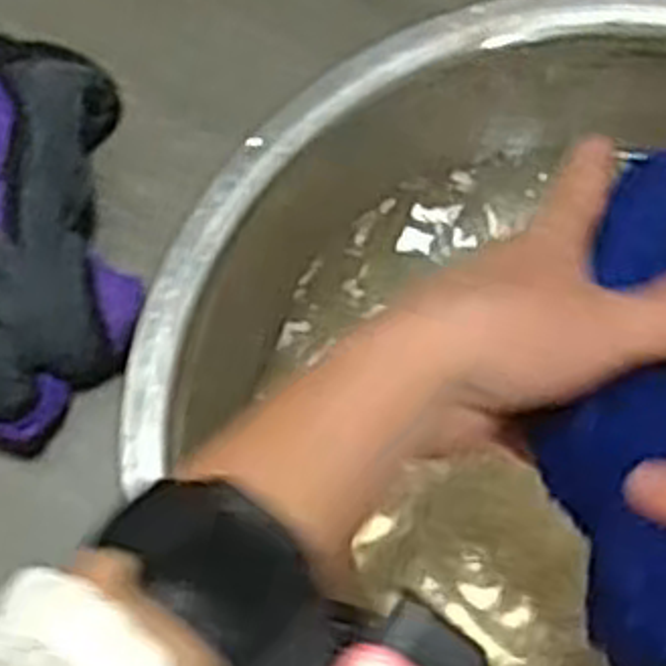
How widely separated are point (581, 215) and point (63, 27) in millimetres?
308

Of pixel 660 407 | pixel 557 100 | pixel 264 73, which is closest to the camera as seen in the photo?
pixel 660 407

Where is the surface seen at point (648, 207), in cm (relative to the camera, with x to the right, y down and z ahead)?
(9.4, -3.7, 40.9)

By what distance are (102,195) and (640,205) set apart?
0.261m

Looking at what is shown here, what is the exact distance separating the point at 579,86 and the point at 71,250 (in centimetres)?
21.3

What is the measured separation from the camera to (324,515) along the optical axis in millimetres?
321

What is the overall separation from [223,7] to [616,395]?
32.2cm

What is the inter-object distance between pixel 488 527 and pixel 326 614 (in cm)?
19.8

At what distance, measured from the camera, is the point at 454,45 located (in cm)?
50.4

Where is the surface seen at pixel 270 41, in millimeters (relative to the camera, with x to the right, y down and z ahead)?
(-28, -131, 617)

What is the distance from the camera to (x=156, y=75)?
2.006 feet

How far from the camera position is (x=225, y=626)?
0.298m

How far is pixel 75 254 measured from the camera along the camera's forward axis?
20.82 inches

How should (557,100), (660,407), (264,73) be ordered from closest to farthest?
(660,407) < (557,100) < (264,73)

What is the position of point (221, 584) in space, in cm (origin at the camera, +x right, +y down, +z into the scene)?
(-2.5, 5.6, 29.8)

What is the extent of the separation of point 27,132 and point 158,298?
0.119 metres

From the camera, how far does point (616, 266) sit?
38.9cm

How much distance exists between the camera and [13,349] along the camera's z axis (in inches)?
20.52

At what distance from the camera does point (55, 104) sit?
554mm

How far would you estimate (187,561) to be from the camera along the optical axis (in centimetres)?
29.6

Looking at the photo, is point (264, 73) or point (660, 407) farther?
point (264, 73)

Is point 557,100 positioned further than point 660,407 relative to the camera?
Yes
